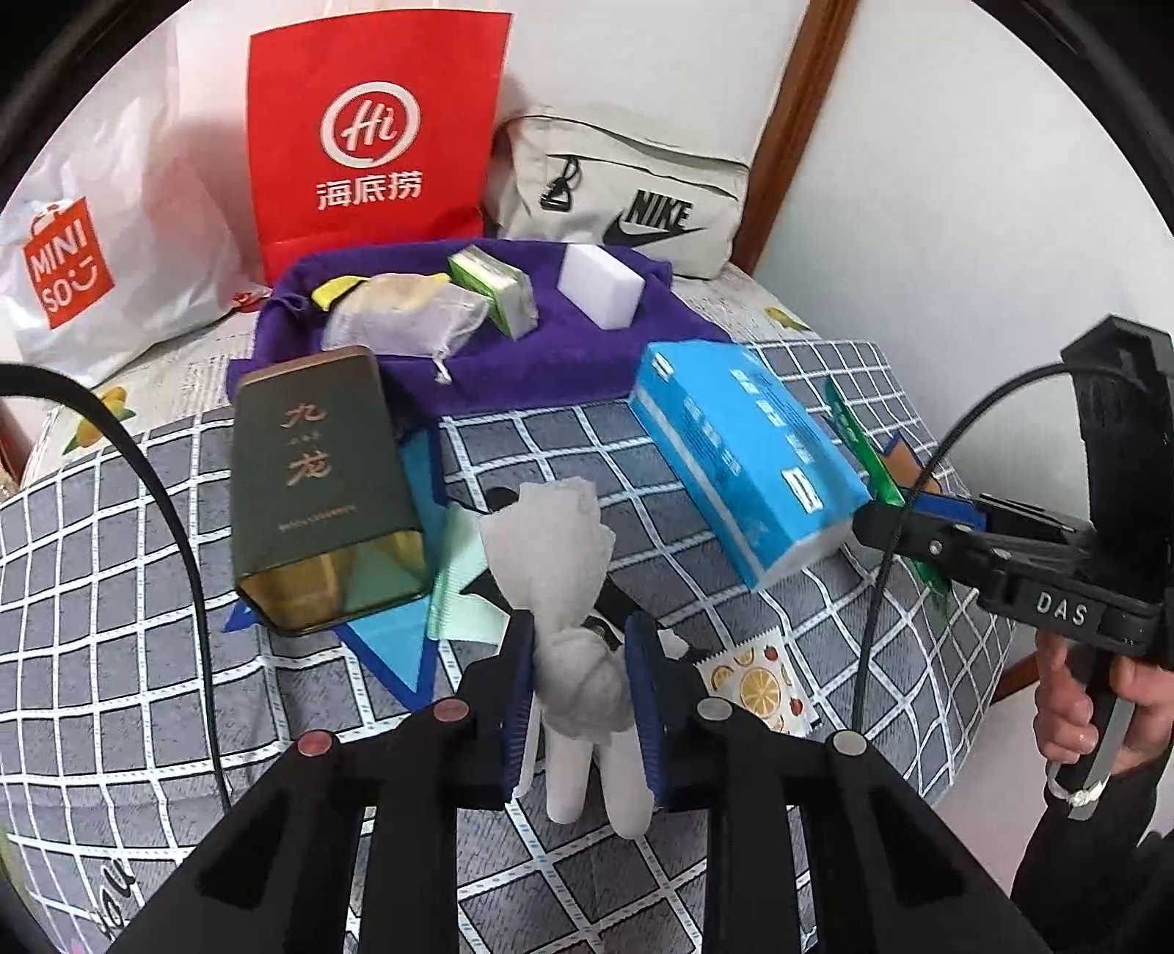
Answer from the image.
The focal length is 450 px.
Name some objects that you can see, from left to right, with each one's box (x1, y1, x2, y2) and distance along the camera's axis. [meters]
- purple cloth: [227, 239, 729, 418], 0.270 m
- dark green tin box: [231, 346, 433, 635], 0.144 m
- white plastic bag: [322, 273, 490, 367], 0.266 m
- green white small box: [448, 245, 538, 340], 0.302 m
- white Nike bag: [485, 107, 749, 278], 0.370 m
- white sponge block: [558, 244, 644, 330], 0.343 m
- blue tissue pack: [630, 341, 870, 588], 0.211 m
- fruit print packet: [696, 627, 819, 737], 0.204 m

